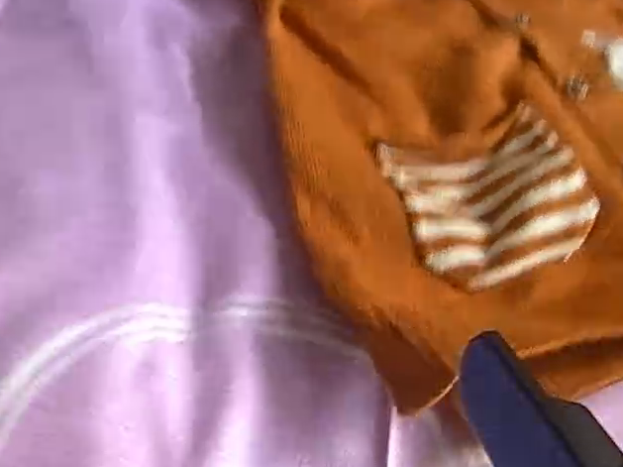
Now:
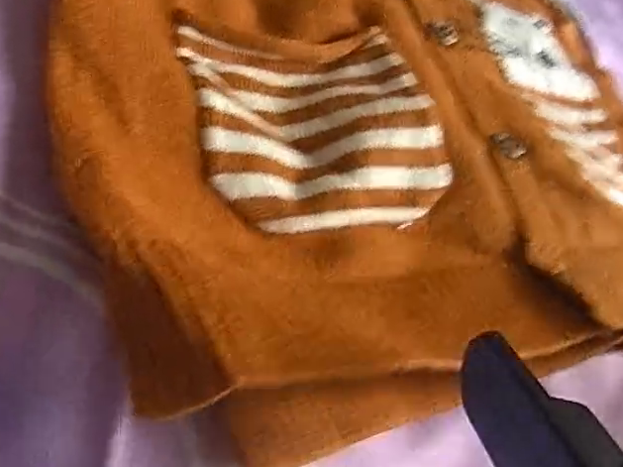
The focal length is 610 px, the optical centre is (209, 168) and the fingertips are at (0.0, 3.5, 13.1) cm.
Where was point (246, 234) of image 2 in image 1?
[456, 294]
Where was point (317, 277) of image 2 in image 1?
[512, 309]
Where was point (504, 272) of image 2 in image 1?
out of view
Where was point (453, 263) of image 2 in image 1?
[609, 273]
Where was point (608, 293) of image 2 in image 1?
out of view
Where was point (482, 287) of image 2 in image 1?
out of view
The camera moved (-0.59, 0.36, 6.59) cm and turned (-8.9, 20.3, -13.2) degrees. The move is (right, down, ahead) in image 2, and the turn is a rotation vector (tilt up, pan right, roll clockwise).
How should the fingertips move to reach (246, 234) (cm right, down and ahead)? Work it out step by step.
In image 1: (456, 294)
Lens distortion: too large to triangulate
Estimated depth ~ 14.8 cm
Right of the camera = (x - centre x) * depth / focal length = (246 - 209) * 14.8 / 610 = 0.9 cm
Down from the camera = (y - centre y) * depth / focal length = (234 - 168) * 14.8 / 610 = 1.6 cm
From the fingertips = (right, down, depth) - fingertips = (0.9, 1.6, 14.8) - (0.0, 3.5, 13.1) = (0.9, -1.9, 1.7) cm
If I closed now, would that point be between the fingertips? no
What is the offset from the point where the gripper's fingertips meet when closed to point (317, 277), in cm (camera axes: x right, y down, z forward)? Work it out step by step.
In image 1: (512, 309)
Lens distortion: too large to triangulate
Estimated depth ~ 14.7 cm
Right of the camera = (x - centre x) * depth / focal length = (317 - 209) * 14.7 / 610 = 2.6 cm
Down from the camera = (y - centre y) * depth / focal length = (277 - 168) * 14.7 / 610 = 2.6 cm
From the fingertips = (right, down, depth) - fingertips = (2.6, 2.6, 14.7) - (0.0, 3.5, 13.1) = (2.6, -0.9, 1.6) cm
If I closed now, would that point be between the fingertips? no
